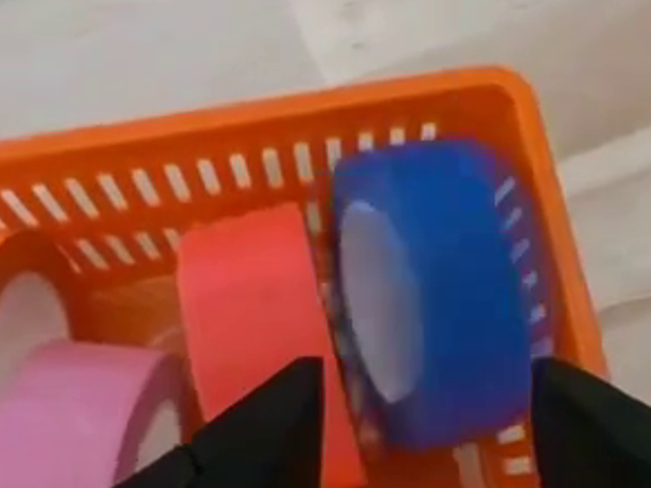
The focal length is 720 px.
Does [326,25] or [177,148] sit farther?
[326,25]

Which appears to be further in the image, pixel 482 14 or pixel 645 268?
pixel 482 14

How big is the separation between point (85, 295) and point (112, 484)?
71 millimetres

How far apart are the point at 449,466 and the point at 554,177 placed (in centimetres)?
7.7

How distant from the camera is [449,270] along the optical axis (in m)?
0.128

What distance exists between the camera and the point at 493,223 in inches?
5.20

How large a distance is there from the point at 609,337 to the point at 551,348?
2.26 inches

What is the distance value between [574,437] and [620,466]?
0.039ft

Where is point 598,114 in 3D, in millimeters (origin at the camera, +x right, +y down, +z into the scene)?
(78, -37, 204)

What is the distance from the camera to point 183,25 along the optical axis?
8.63 inches

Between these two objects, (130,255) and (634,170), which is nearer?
(130,255)

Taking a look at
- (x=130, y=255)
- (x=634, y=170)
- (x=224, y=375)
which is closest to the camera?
(x=224, y=375)

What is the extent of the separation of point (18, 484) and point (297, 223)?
0.067 meters

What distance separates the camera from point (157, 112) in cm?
21.0

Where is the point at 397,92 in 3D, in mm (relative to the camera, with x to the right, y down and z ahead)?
(15, -30, 145)

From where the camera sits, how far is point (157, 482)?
0.220ft

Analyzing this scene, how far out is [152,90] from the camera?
0.698 feet

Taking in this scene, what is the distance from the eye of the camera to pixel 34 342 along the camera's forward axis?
0.157m

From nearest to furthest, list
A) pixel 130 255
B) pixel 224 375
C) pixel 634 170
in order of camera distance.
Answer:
pixel 224 375, pixel 130 255, pixel 634 170

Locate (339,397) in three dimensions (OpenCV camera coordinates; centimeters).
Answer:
(0.3, 2.8, 13.0)

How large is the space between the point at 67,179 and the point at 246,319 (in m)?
0.050

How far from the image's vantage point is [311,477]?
0.092 metres

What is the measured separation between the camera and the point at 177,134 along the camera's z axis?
0.143 metres
